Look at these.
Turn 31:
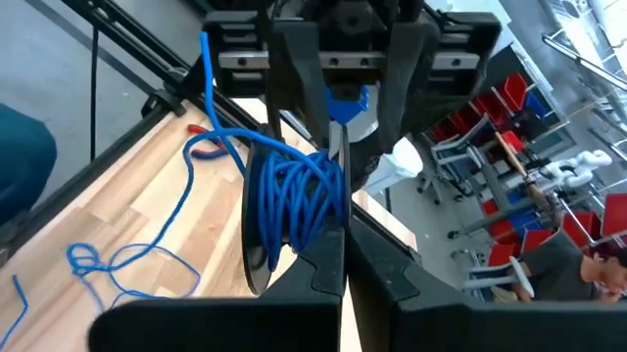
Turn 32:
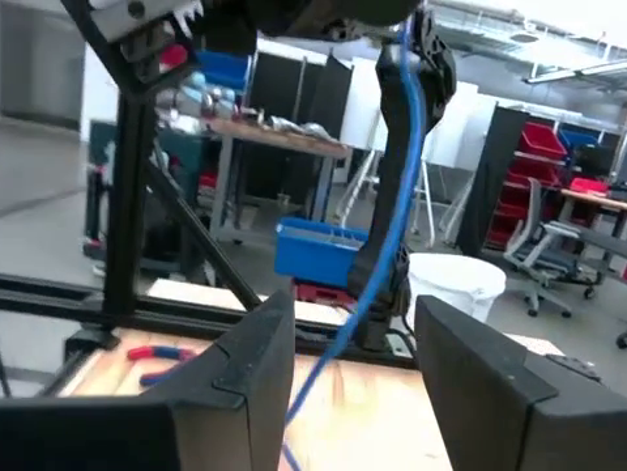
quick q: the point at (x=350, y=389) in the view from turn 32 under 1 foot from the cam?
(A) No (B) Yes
A
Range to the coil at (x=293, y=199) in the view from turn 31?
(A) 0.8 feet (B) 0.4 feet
B
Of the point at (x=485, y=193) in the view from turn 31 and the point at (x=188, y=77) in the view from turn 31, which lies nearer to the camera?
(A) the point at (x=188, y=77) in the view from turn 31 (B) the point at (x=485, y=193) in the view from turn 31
A
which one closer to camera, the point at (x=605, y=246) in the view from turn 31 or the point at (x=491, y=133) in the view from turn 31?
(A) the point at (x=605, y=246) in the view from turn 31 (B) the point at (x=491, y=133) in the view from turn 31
A
